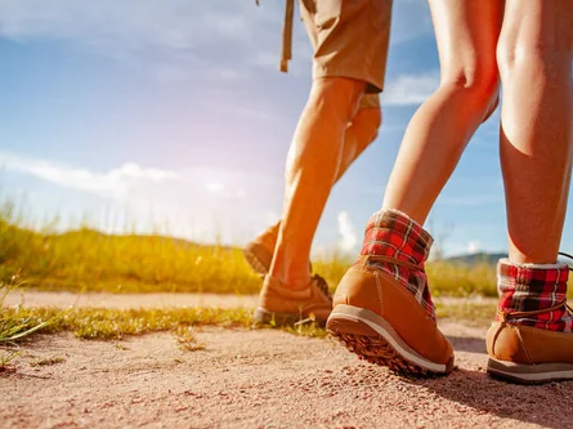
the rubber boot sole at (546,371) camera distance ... 103 cm.
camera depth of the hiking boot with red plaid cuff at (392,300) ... 96 cm.
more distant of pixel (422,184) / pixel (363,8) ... Pixel (363,8).
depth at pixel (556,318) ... 106 cm.
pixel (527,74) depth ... 103 cm.
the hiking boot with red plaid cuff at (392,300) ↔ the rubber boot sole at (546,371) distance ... 26 cm.
